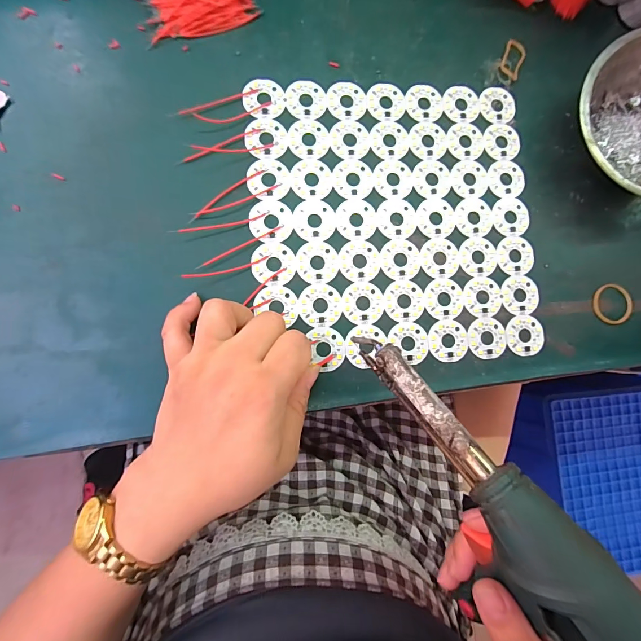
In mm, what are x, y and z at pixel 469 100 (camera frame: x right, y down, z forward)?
(119, -175, 280)

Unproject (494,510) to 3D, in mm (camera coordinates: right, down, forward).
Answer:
(81, 88, 164)

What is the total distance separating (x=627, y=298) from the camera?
0.28m

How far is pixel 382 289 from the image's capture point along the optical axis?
0.26 meters

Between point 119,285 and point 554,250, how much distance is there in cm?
32.0

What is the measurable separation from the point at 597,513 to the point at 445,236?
86.0 cm

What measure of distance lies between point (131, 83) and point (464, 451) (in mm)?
317

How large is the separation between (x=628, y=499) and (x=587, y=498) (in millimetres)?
109

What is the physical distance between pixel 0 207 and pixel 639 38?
0.45 meters

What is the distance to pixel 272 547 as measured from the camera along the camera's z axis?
0.29 metres

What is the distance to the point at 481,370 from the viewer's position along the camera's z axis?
0.26 metres

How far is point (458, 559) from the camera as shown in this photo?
0.22 m

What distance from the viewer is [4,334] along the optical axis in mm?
219

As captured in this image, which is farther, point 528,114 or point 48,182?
point 528,114

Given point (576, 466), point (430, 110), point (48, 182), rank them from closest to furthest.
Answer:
1. point (48, 182)
2. point (430, 110)
3. point (576, 466)

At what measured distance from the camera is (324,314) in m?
0.25

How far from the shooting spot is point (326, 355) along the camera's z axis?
9.69 inches

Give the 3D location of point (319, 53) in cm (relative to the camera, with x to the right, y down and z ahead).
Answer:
(-0.1, -20.3, 26.8)

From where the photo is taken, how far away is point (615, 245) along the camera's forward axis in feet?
0.94

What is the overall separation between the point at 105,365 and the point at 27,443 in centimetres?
6.2

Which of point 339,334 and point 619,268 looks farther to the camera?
point 619,268

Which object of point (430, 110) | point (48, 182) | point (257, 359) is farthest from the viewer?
point (430, 110)
